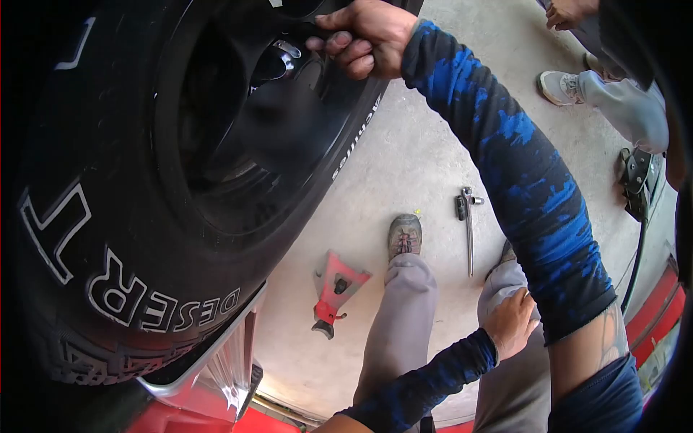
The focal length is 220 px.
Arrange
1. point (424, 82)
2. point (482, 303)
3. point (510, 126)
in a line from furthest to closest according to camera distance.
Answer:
point (482, 303) → point (424, 82) → point (510, 126)

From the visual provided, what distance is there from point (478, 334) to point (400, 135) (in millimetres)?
519

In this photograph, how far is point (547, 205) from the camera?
12.8 cm

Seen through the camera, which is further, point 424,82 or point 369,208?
point 369,208

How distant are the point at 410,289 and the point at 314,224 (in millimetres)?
407

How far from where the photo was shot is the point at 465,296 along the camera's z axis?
0.770 meters

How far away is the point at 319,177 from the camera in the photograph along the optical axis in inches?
17.50

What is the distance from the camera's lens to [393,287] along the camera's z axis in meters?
0.599

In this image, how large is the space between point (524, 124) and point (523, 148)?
0.022m

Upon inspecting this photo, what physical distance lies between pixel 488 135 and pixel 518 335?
28.1cm

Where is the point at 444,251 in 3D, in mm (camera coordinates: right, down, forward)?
(311, 69, 710)

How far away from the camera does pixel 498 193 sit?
0.540 ft

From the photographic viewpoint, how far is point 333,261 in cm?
79.5

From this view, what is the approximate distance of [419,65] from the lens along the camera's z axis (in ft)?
0.489

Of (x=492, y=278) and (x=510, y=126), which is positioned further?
(x=492, y=278)

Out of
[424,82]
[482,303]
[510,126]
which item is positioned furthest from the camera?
[482,303]

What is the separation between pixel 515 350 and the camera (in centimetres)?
23.1

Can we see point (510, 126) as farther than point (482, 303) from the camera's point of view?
No

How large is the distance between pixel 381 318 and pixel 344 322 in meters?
0.606

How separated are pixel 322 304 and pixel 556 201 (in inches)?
27.09

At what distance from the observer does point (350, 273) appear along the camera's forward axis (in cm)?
78.3

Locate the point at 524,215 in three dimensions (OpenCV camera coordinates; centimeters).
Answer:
(14.7, -1.4, 14.9)

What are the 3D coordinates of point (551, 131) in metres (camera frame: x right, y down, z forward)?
(0.607, -0.306, 0.418)
